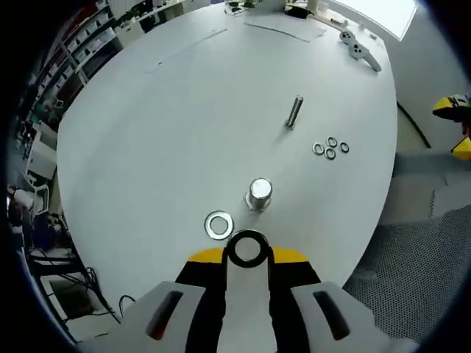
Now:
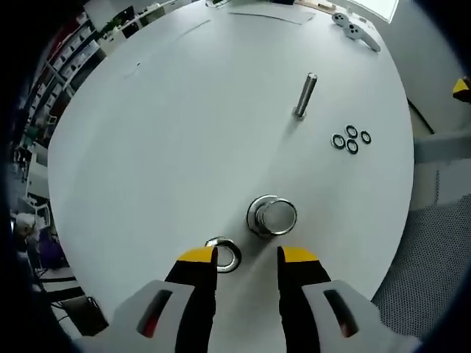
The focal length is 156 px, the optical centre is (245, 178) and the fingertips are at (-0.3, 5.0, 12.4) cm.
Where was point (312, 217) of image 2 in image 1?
[288, 216]
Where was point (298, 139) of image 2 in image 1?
[285, 146]
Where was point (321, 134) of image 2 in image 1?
[306, 142]
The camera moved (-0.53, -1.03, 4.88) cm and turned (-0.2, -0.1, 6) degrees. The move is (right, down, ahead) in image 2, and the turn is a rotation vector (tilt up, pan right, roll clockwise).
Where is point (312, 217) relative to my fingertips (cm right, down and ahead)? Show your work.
Same point in image 1: (288, 216)
Lens distortion: too large to triangulate
Depth ≈ 13.4 cm
Right of the camera ≈ 6.3 cm
Down from the camera ≈ 3.6 cm
From the fingertips = (right, down, depth) - fingertips = (6.3, 3.6, 13.4) - (-0.3, 5.0, 12.4) = (6.6, -1.4, 1.0) cm
Between the fingers? no
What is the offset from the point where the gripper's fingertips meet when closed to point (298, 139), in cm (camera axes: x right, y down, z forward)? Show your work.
Same point in image 1: (285, 146)
Lens distortion: too large to triangulate
Depth ≈ 15.2 cm
Right of the camera ≈ 5.6 cm
Down from the camera ≈ -4.1 cm
From the fingertips = (right, down, depth) - fingertips = (5.6, -4.1, 15.2) - (-0.3, 5.0, 12.4) = (5.9, -9.1, 2.8) cm
Between the fingers? no
